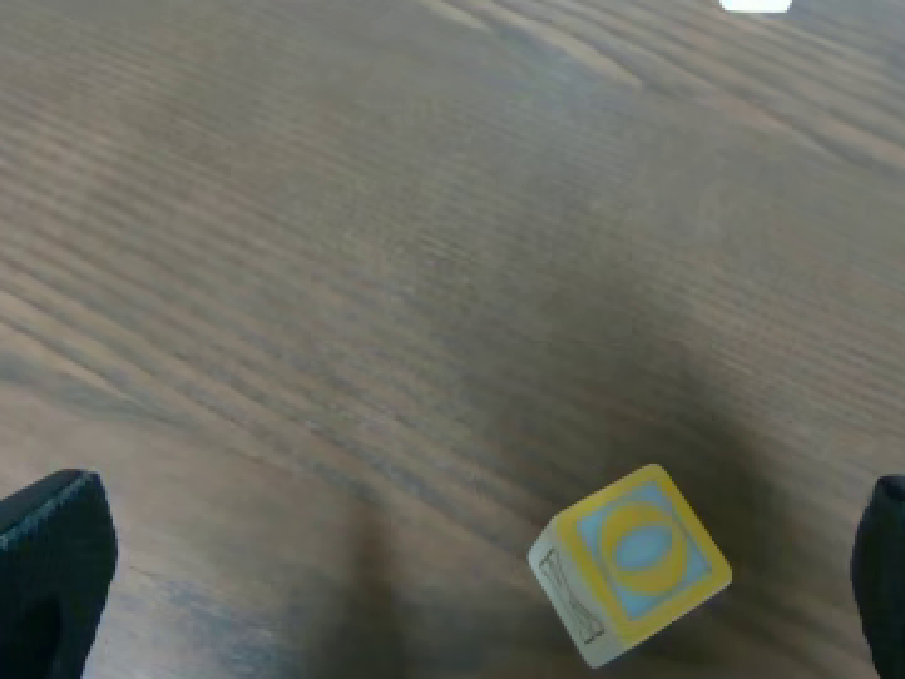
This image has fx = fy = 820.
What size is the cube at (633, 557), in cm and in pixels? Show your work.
Physical size ≈ 3.9 cm
Edge pixels: (552, 605), (699, 519)
Size in pixels = √((699 - 552)² + (605 - 519)²) = 170 px
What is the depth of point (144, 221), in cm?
23.9
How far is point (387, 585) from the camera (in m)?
0.190
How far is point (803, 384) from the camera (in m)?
0.238
